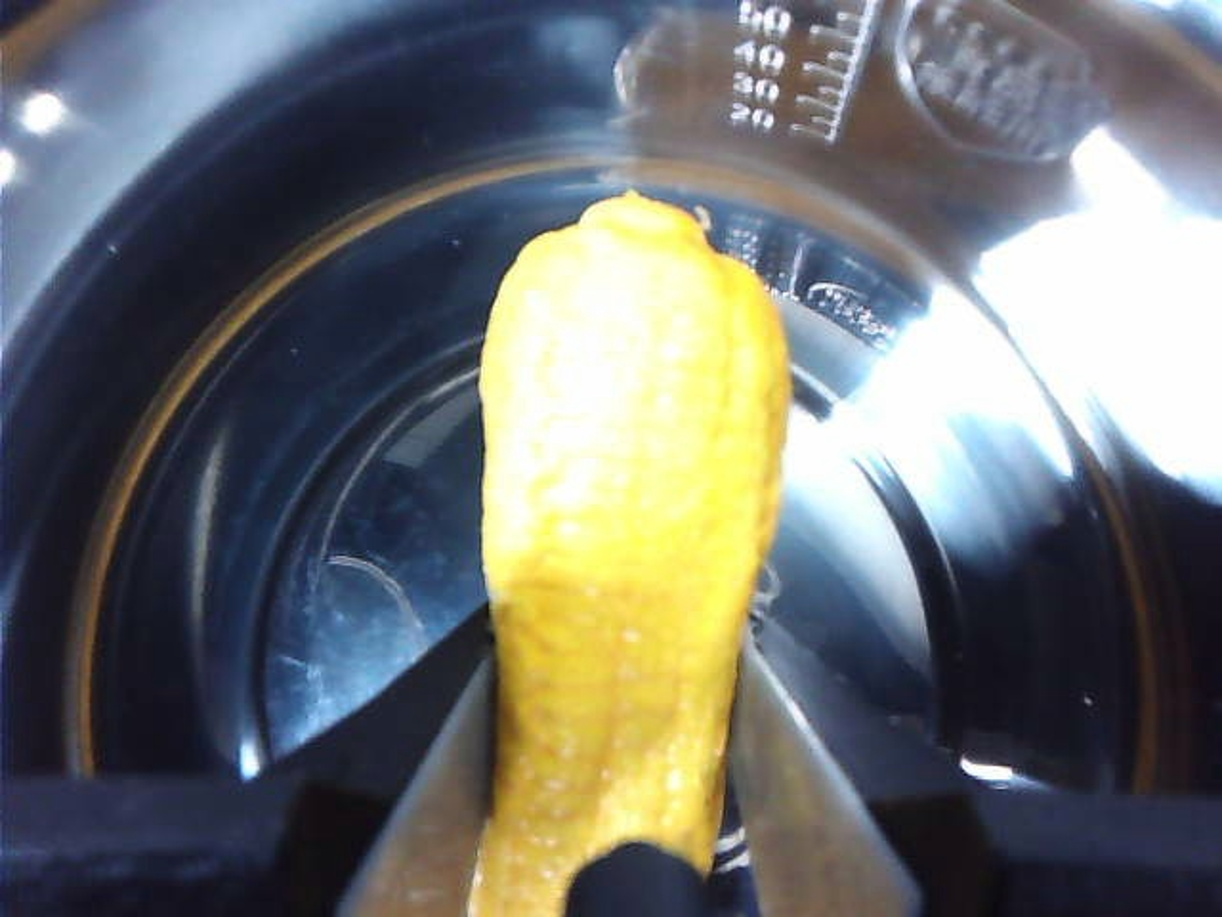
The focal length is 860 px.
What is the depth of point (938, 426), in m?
0.152
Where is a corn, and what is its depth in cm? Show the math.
Pixel: (621, 574)
Endpoints: (483, 552), (764, 558)
Size in pixels = √((764 − 483)² + (558 − 552)²) = 281 px
Physical size ≈ 3.4 cm
Distance from the camera = focal length × physical size ÷ size in pixels = 860 × 3.4 ÷ 281 = 10.4 cm
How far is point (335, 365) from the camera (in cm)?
16.0
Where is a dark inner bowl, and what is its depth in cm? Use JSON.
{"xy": [249, 495], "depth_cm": 16.4}
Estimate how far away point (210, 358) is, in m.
0.146
